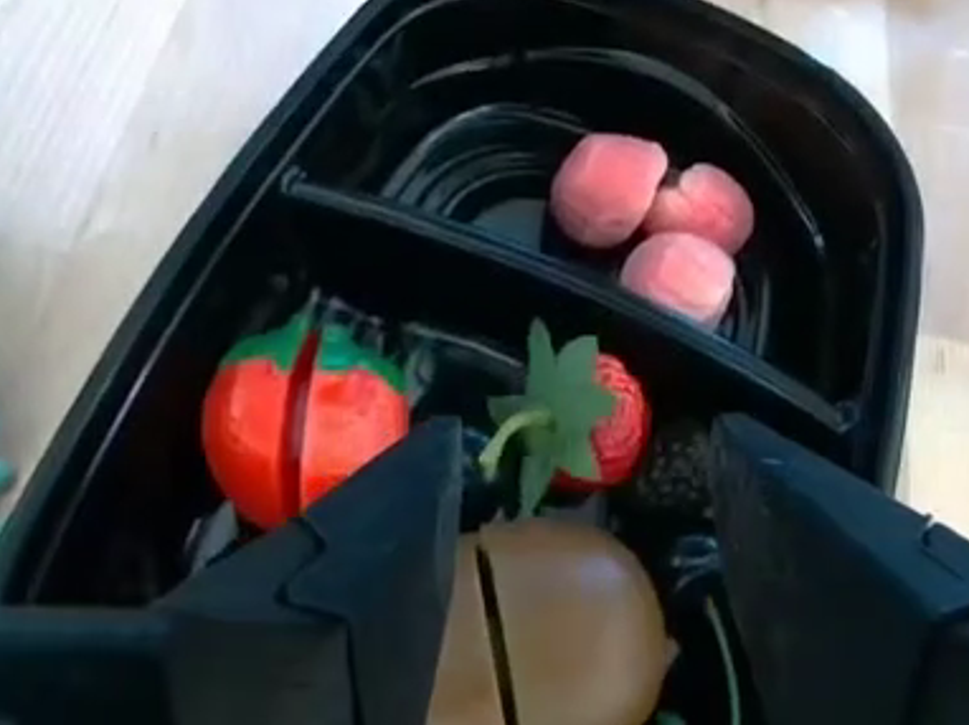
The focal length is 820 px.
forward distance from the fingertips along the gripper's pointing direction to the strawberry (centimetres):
6.6
